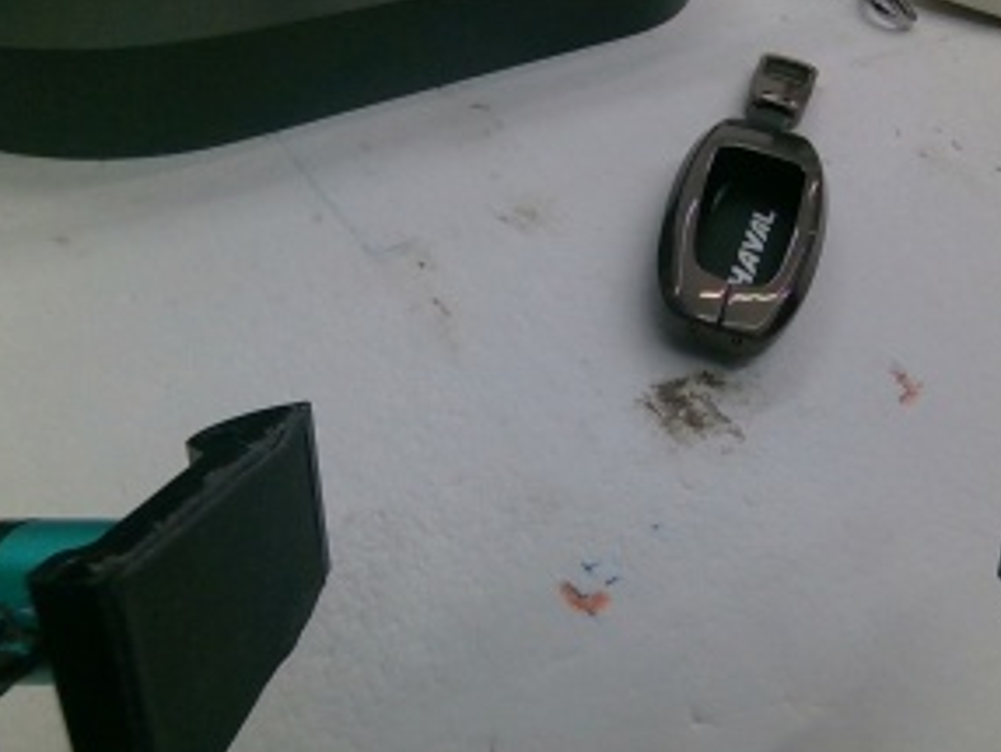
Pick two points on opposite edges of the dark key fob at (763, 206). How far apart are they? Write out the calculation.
Actual size ~ 4.0 cm
Opposite edges: (672, 191), (824, 216)
Size in pixels = sqrt((824 - 672)**2 + (216 - 191)**2) = 154 px
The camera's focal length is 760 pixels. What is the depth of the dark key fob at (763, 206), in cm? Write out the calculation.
Depth = focal length * actual size / size in pixels = 760 * 4.0 / 154 = 19.7 cm
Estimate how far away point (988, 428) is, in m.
0.183
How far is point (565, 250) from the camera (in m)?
0.203
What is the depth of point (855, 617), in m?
0.148
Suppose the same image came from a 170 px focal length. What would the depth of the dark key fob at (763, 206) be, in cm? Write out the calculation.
Depth = focal length * actual size / size in pixels = 170 * 4.0 / 154 = 4.4 cm
